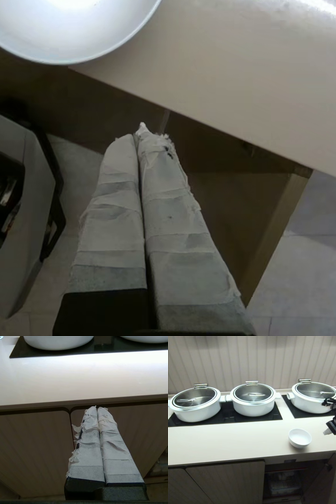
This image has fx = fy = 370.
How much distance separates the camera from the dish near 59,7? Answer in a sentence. Looking through the camera, the dish near 59,7 is about 22.8 centimetres away.
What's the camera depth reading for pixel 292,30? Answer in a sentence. Along the camera's viewing axis, pixel 292,30 is 25.8 centimetres out.
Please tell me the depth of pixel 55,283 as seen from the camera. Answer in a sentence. The distance from the camera to pixel 55,283 comes out to 137.0 centimetres.
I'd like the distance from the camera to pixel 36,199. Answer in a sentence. Pixel 36,199 sits 98.9 centimetres from the camera.
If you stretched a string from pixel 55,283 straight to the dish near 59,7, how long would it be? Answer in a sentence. The Euclidean distance from pixel 55,283 to the dish near 59,7 measures 131.4 centimetres.
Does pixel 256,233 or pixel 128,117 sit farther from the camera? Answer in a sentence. As for pixel 256,233 and pixel 128,117, the farther away is pixel 128,117.
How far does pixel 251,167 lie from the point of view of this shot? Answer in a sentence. The z-distance from the camera to pixel 251,167 is 41.4 centimetres.
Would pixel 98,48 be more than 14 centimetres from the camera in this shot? Yes.
